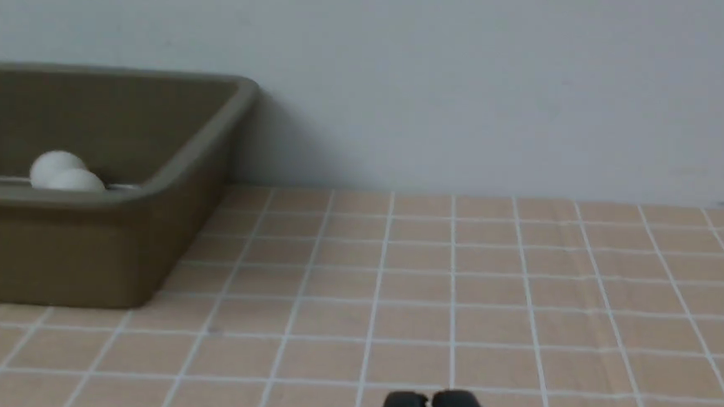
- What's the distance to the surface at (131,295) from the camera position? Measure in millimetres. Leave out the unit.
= 447
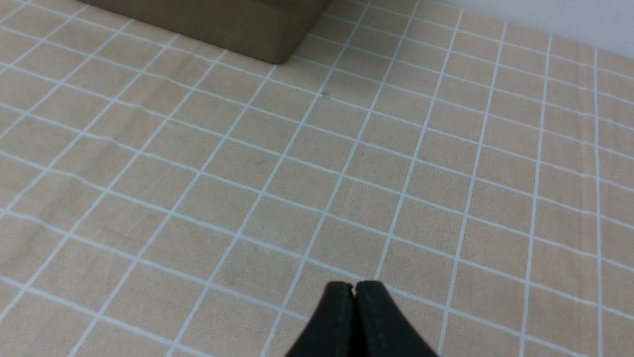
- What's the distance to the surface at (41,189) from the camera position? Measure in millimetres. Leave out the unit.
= 341
